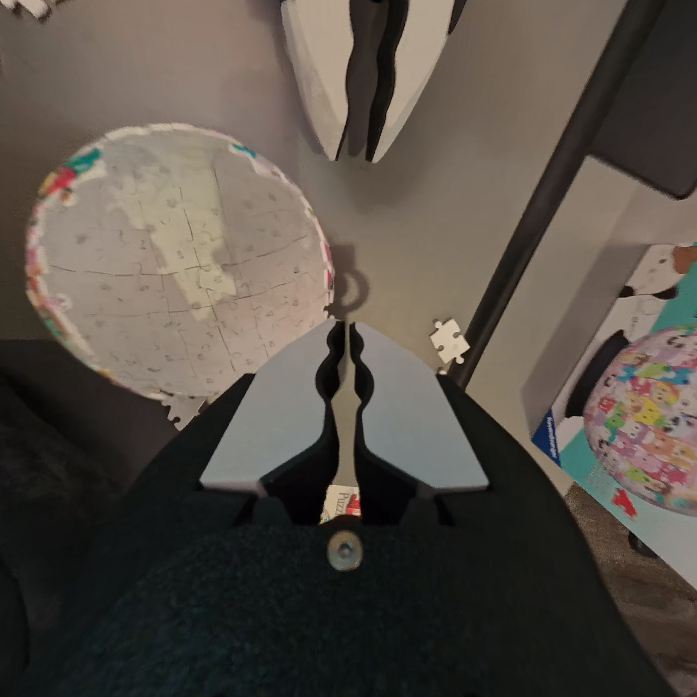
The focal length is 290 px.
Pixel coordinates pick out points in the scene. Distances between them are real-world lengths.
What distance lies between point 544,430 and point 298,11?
0.328 metres

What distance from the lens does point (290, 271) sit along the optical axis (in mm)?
153

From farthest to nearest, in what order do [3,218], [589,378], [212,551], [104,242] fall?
[589,378] → [3,218] → [104,242] → [212,551]

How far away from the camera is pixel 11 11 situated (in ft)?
0.551

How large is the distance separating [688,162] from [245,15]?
32.4cm

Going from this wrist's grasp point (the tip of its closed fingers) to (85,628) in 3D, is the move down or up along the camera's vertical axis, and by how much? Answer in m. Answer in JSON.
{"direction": "down", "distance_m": 0.052}

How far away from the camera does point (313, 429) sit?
75mm

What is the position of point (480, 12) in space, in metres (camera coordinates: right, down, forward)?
(0.083, -0.210, 0.183)

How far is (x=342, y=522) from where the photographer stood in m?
0.287

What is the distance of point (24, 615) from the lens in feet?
0.539

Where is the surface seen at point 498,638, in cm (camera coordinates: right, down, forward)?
(2.1, 4.0, 4.1)

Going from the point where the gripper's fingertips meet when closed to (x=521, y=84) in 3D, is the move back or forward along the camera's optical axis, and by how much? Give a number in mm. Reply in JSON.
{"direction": "forward", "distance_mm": 53}

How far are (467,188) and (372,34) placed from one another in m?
0.112

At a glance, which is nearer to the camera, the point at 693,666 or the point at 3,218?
the point at 3,218

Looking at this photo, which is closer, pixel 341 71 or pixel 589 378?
pixel 341 71

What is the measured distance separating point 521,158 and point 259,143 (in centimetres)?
18.5

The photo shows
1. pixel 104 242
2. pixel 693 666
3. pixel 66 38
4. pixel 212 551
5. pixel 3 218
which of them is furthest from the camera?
pixel 693 666

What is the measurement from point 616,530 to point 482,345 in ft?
5.419

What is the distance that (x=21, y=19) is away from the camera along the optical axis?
0.169 m

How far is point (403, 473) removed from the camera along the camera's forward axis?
0.065 metres

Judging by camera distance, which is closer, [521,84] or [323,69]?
[323,69]

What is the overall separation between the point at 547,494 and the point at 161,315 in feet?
0.515

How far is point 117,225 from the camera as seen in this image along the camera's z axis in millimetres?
113

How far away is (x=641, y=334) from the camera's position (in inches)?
8.65

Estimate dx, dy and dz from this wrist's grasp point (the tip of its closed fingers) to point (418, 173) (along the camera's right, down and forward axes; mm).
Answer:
(51, -114, 66)

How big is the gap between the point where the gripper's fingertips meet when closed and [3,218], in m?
0.251

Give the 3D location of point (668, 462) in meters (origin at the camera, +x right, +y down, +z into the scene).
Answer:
(0.199, 0.071, 0.182)
